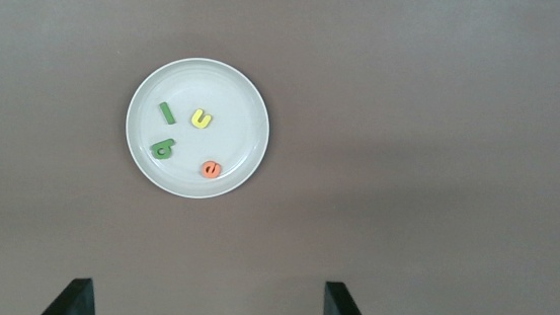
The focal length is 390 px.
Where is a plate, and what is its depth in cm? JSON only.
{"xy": [196, 117], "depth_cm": 56.1}
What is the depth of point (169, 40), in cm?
54.4
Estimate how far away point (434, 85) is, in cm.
57.1
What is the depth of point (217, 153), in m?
0.577
